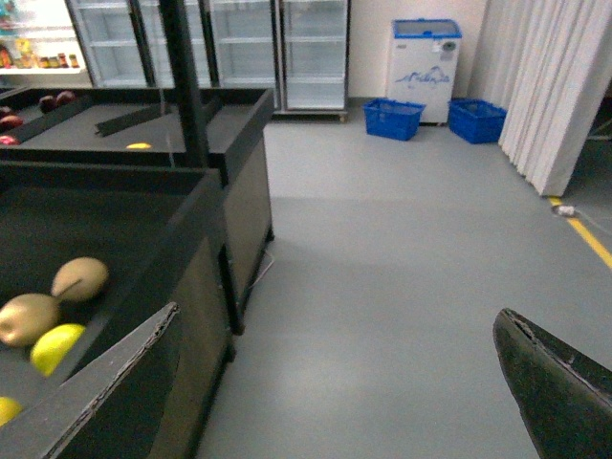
Q: What's the distance from my viewpoint to the point at (518, 339)?
[A] 6.6 inches
[B] 3.5 inches
A: [B] 3.5 inches
Q: I'm trying to tell which is farther from the camera, the point at (535, 360) or the point at (37, 426).
[A] the point at (535, 360)
[B] the point at (37, 426)
A: [A] the point at (535, 360)
Q: What's the depth of the point at (595, 426) in this frame?
[A] 4.1 inches
[B] 2.7 inches
[C] 6.2 inches
[D] 9.3 inches
A: [B] 2.7 inches
Q: How far back from the lens is the point at (142, 364)?
[A] 3.1 inches
[B] 2.1 inches
A: [A] 3.1 inches
Q: Please tell me the depth of the point at (123, 373) as seen from the camera.
[A] 5.9 inches
[B] 12.3 inches
[C] 1.4 inches
[D] 2.9 inches
A: [D] 2.9 inches
Q: Depth to the point at (549, 385), please.
[A] 1.5 inches
[B] 3.1 inches
A: [B] 3.1 inches
Q: Distance of the point at (142, 364) relative to the point at (37, 426)?
[A] 0.4 inches
[B] 0.8 inches
[C] 1.8 inches
A: [B] 0.8 inches
